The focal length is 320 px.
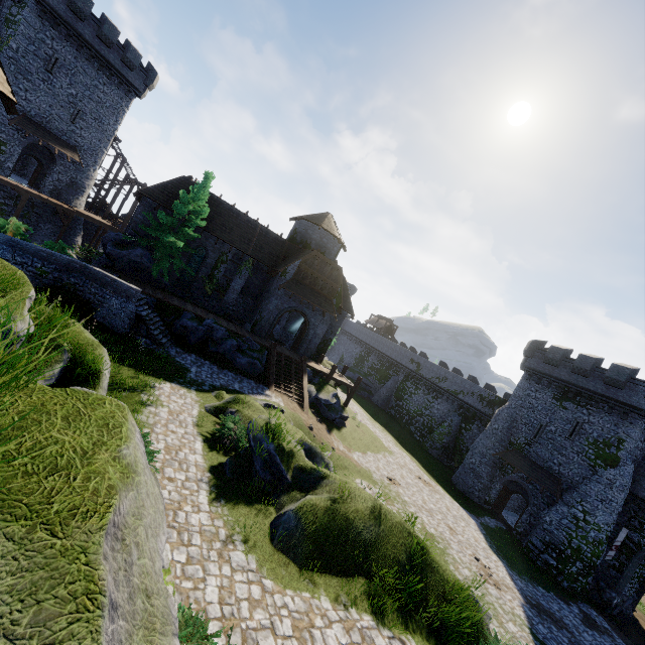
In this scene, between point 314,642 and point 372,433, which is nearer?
point 314,642

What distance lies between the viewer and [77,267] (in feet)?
57.7

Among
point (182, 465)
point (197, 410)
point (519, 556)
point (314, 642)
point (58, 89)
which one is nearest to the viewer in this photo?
point (314, 642)

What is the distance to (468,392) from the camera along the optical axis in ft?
133

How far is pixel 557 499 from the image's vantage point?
25641 mm

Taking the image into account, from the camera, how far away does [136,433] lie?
2.55 metres

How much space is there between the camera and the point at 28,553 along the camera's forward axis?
4.34 ft

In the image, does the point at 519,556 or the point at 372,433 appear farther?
the point at 372,433

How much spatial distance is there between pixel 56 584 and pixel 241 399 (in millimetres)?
14987

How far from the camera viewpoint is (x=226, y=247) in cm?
2833

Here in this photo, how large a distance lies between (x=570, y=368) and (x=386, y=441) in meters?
18.6

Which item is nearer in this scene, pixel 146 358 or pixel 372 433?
pixel 146 358

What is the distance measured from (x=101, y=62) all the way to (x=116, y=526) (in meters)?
44.1

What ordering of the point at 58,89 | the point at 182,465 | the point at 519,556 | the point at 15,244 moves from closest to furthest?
the point at 182,465, the point at 15,244, the point at 519,556, the point at 58,89

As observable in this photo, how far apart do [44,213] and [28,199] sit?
1.78 meters

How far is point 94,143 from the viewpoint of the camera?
33.8 m

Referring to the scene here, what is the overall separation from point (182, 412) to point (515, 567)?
81.0ft

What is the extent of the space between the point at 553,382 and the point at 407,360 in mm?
22783

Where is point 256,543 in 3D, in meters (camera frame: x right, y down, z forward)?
(-1.66, 5.58, 8.13)

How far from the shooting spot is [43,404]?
7.12 ft

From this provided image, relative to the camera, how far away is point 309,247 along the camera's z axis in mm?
31672

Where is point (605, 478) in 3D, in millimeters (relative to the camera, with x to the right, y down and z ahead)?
(21736, 11972, 24797)

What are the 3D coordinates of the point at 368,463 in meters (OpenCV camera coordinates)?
(3.60, 11.03, 25.30)
